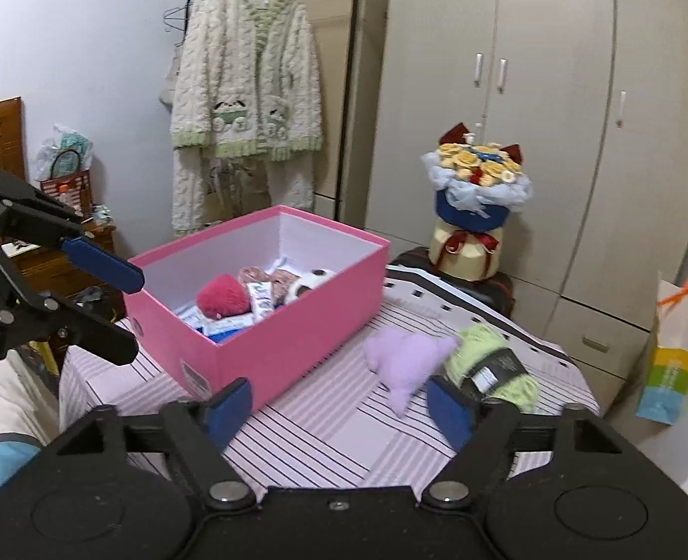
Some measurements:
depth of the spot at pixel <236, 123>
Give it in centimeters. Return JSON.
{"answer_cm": 109.0}
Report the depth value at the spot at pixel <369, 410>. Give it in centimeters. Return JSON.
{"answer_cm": 37.6}
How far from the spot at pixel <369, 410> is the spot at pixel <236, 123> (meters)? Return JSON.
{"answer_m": 1.034}
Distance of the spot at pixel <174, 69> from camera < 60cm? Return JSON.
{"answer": false}
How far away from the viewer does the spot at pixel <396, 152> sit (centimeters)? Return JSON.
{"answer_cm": 114.0}
